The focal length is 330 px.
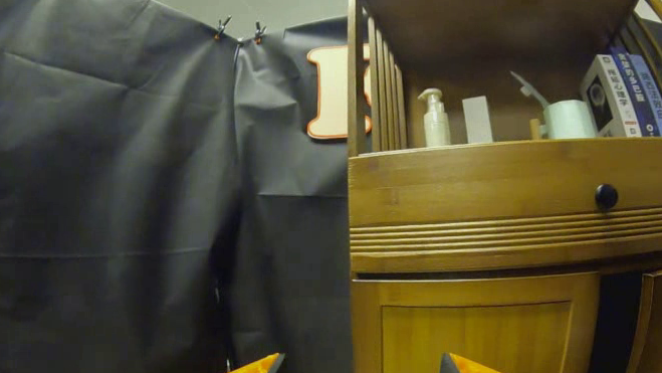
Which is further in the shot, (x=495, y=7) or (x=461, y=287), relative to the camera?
(x=495, y=7)

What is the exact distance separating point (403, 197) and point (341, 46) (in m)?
0.67

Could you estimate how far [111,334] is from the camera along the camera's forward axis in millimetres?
393

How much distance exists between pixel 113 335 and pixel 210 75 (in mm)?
678

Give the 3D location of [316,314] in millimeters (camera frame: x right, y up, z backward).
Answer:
(-40, -352, -729)

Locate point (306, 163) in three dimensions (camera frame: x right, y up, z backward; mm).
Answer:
(-61, 66, -806)

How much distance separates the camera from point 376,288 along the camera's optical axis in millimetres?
326

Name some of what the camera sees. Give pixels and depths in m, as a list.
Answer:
- shoe cabinet [549, 217]: 0.253 m

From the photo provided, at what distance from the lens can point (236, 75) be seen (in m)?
0.83

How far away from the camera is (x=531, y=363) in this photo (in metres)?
0.25

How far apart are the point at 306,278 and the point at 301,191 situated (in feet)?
0.80

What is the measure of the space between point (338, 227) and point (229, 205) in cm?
27.7

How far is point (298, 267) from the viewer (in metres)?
0.75

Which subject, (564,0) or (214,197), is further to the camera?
(214,197)

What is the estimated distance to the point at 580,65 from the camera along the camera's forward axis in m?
0.51

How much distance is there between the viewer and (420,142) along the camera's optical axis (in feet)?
2.18

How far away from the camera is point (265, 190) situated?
765mm
